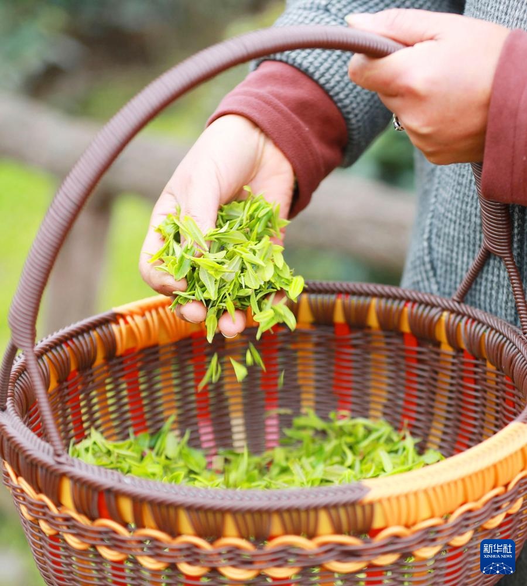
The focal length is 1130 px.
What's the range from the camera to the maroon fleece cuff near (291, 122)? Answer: around 84.0 cm
